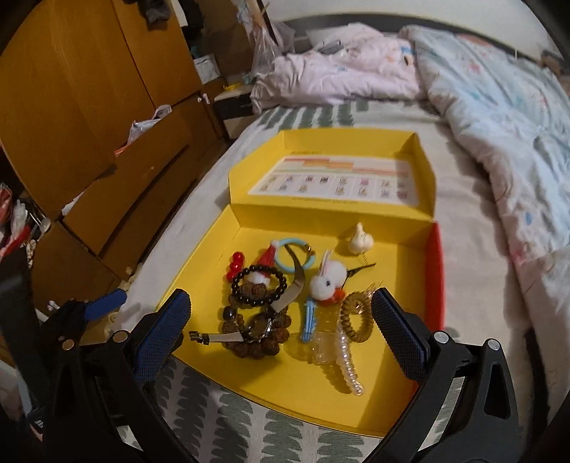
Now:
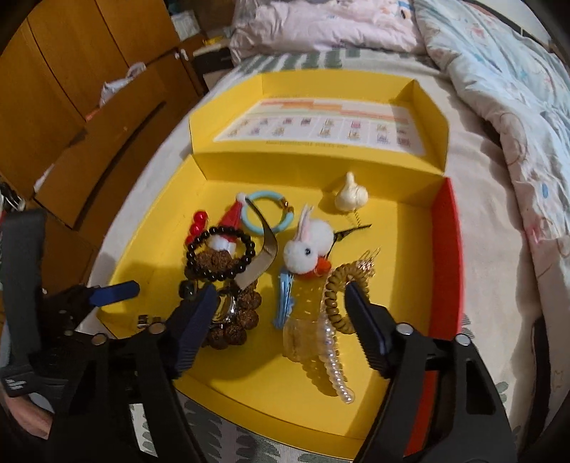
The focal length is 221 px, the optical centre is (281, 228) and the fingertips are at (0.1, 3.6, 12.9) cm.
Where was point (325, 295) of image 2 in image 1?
[340, 317]
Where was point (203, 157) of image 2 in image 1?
[239, 208]
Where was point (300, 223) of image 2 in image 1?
[322, 263]
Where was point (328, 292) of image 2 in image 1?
[342, 315]
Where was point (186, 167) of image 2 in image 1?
[224, 215]
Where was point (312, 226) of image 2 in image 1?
[331, 265]
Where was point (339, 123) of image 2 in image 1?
[351, 181]
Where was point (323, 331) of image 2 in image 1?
[339, 343]
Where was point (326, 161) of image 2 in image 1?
[340, 215]
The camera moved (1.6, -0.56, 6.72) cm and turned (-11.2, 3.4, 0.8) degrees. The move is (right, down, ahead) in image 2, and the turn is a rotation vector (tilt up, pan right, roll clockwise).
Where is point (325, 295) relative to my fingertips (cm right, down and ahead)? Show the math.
Same point in image 1: (340, 317)
Lens distortion: too large to triangulate
Estimated depth ≈ 15.1 cm
Right of the camera ≈ 3.2 cm
Down from the camera ≈ 4.7 cm
From the fingertips = (right, down, depth) - fingertips = (3.2, 4.7, 15.1) - (0.1, 3.6, 12.9) = (3.1, 1.1, 2.2) cm
Between the fingers? no
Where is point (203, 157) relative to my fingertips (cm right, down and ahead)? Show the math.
Same point in image 1: (239, 208)
Lens distortion: too large to triangulate
Estimated depth ≈ 28.3 cm
Right of the camera ≈ -10.7 cm
Down from the camera ≈ -9.9 cm
From the fingertips = (right, down, depth) - fingertips = (-10.7, -9.9, 28.3) - (0.1, 3.6, 12.9) = (-10.8, -13.5, 15.4) cm
Between the fingers? no
